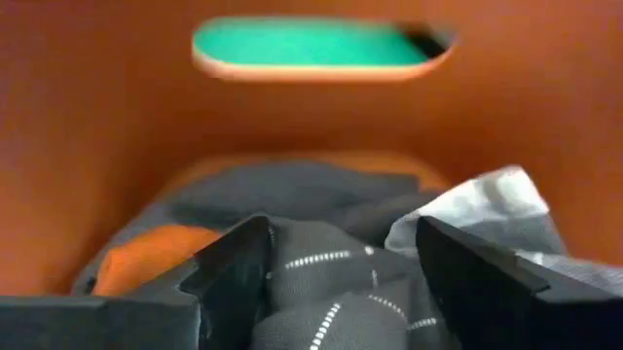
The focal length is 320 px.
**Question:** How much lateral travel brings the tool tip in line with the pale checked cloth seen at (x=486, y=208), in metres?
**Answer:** Right 0.047 metres.

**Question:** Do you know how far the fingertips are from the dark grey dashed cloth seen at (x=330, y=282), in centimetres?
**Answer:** 2.6 centimetres.

